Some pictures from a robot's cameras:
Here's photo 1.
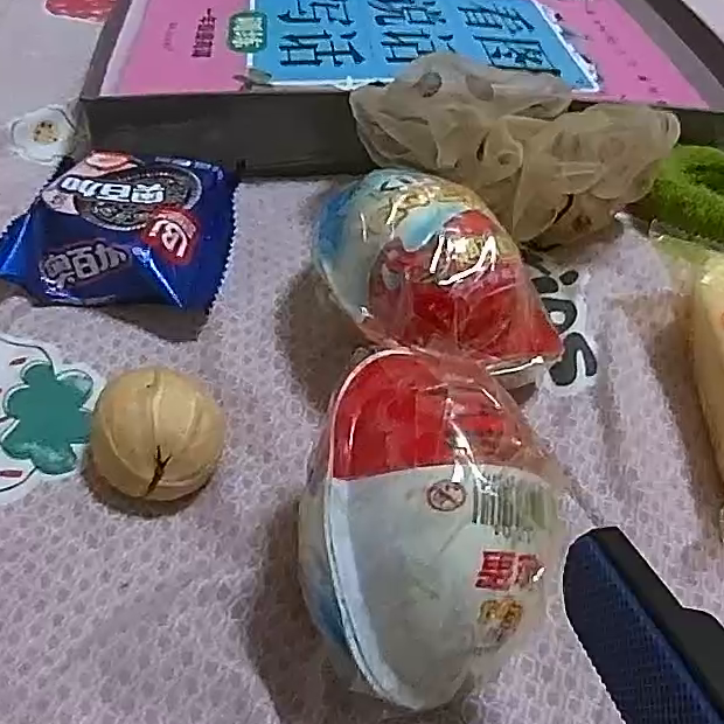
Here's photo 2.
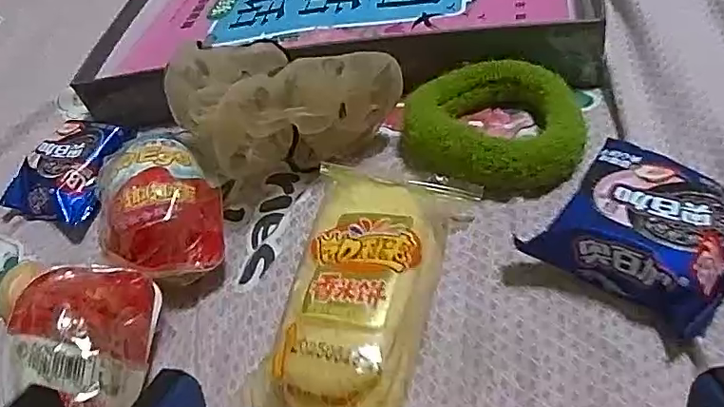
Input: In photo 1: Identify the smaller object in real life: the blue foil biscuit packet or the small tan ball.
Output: The small tan ball.
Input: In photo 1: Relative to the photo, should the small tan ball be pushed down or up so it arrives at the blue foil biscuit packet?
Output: Up.
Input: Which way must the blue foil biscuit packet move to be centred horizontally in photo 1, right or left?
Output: Right.
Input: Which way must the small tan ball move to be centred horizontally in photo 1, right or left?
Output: Right.
